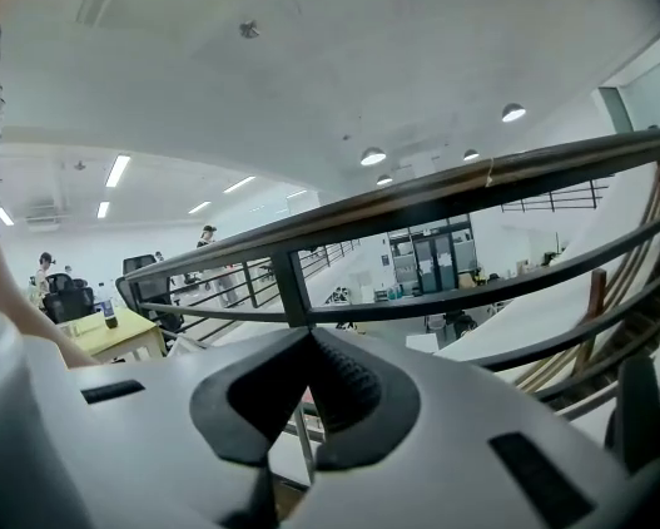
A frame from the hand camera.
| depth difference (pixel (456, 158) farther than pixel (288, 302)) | 4.4 m. |
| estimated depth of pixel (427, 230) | 6.7 m. |
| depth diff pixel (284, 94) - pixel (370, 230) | 2.0 m. |
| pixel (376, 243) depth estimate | 7.2 m. |
